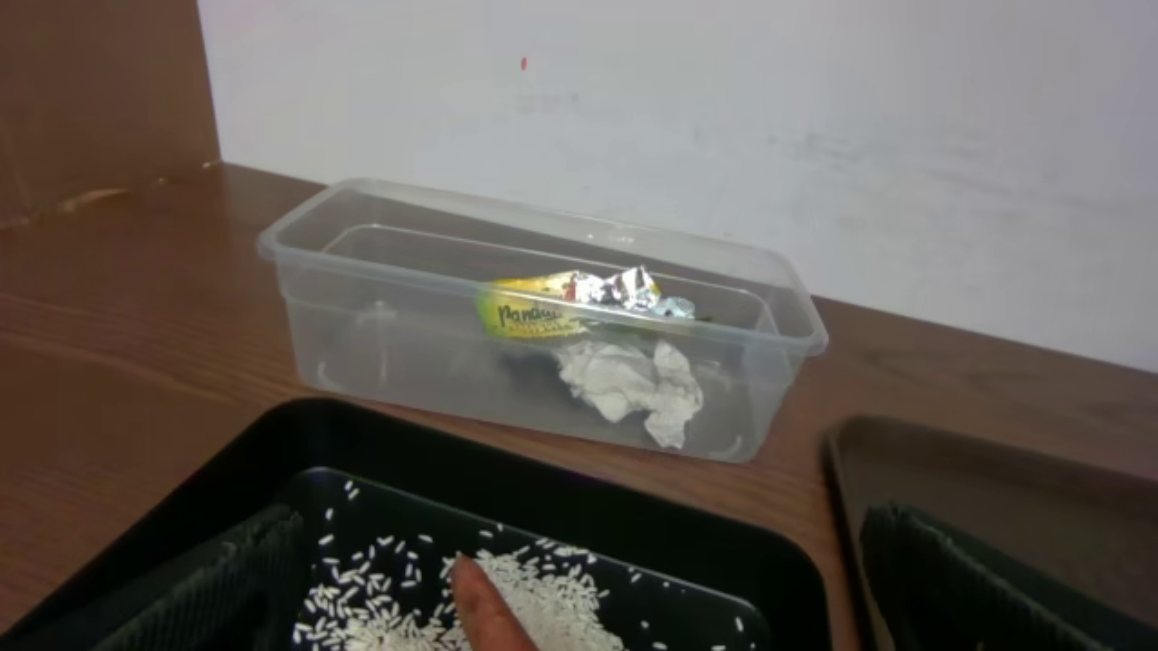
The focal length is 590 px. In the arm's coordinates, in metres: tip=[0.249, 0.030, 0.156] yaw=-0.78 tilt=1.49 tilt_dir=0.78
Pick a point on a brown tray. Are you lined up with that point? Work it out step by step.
Brown tray: at (1068, 514)
Going straight down, the gripper lands: below the image
Error right in the image ≈ 0.342 m
Error up in the image ≈ 0.195 m
Image right, in the arm's axes = (cos(yaw), sin(yaw)) = (cos(-0.78), sin(-0.78)) = (0.711, -0.703)
Image up, in the arm's axes = (-sin(yaw), cos(yaw)) = (0.703, 0.711)
Move = error right × image right + error up × image up = 0.342 × (0.711, -0.703) + 0.195 × (0.703, 0.711) = (0.380, -0.102) m
Target = tip + move = (0.249, 0.030) + (0.380, -0.102) = (0.629, -0.072) m
Distance to move = √(0.380² + (-0.102)²) = 0.393 m
Lined up (within 0.02 m)? 0.393 ≥ 0.02, so no
